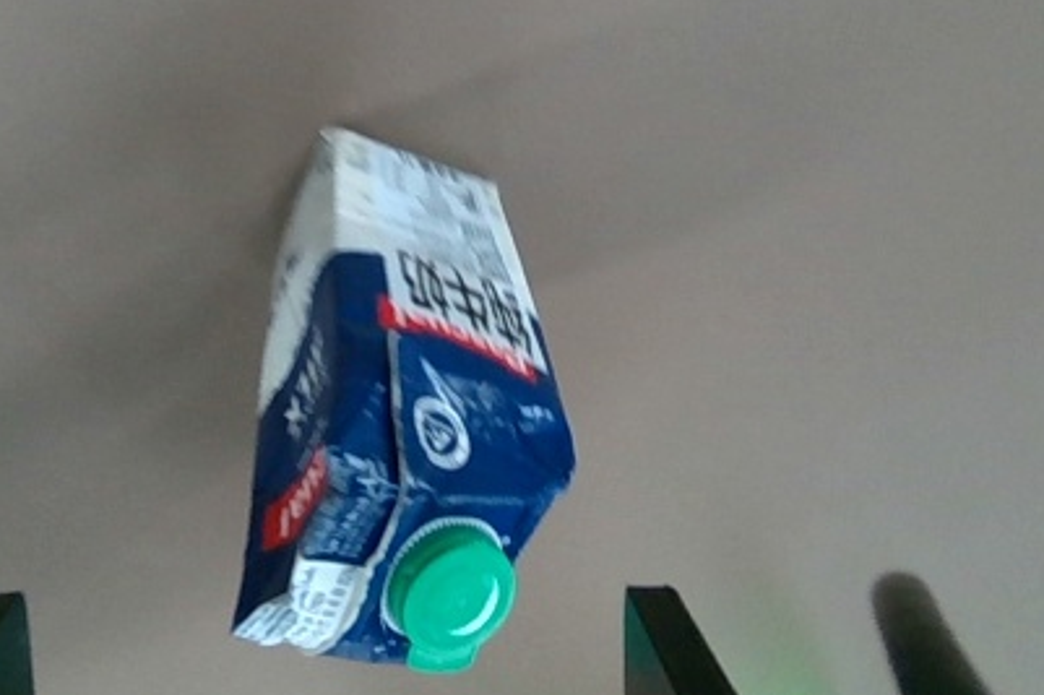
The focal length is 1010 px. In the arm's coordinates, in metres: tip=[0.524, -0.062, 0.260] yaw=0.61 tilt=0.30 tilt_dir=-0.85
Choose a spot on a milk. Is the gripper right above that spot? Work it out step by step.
Milk: at (425, 391)
Going straight down, the gripper lands at: (337, 128)
Error right in the image ≈ 0.023 m
Error up in the image ≈ -0.016 m
Image right, in the arm's axes = (cos(yaw), sin(yaw)) = (cos(0.61), sin(0.61)) = (0.820, 0.573)
Image up, in the arm's axes = (-sin(yaw), cos(yaw)) = (-0.573, 0.820)
Move = error right × image right + error up × image up = 0.023 × (0.820, 0.573) + (-0.016) × (-0.573, 0.820) = (0.028, 0.000) m
New position = tip + move = (0.524, -0.062) + (0.028, 0.000) = (0.552, -0.062) m
Length of the move = √(0.028² + 0.000²) = 0.028 m
Lined up (within 0.02 m)? 0.028 ≥ 0.02, so no
